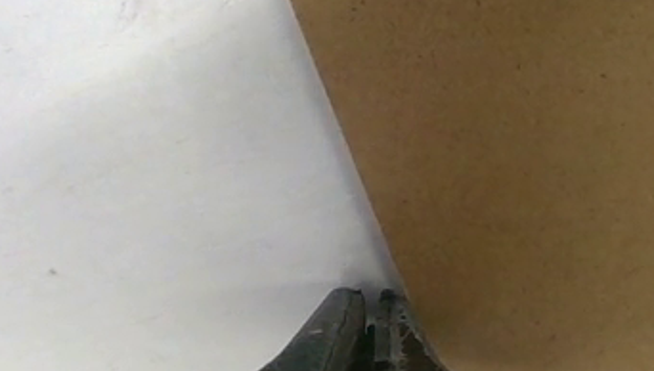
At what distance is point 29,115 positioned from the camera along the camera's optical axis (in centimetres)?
14.2

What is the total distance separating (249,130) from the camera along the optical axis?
0.446ft

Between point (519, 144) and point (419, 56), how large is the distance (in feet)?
0.068

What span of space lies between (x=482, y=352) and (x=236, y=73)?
65mm

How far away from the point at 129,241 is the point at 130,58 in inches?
1.36

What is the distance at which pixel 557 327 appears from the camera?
0.462 feet

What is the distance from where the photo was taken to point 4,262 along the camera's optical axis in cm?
15.7

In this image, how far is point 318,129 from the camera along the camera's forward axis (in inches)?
5.25

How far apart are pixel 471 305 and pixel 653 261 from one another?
0.103 ft

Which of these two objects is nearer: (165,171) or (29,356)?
(165,171)

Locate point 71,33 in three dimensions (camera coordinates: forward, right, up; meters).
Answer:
(0.134, -0.039, 0.024)

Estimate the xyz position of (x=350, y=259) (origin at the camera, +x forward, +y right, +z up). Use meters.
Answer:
(0.144, 0.004, -0.013)

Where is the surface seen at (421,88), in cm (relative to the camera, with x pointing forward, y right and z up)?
(12.6, 1.5, 1.5)

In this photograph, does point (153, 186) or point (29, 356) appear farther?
point (29, 356)

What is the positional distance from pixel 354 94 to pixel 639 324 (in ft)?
0.207

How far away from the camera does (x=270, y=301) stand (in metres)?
0.151

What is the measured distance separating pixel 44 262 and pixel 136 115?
3.7 centimetres

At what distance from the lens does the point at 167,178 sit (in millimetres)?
143

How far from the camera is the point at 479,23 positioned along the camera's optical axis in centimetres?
12.0

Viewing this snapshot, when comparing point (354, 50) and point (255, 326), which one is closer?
point (354, 50)

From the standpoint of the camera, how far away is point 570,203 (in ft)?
0.426
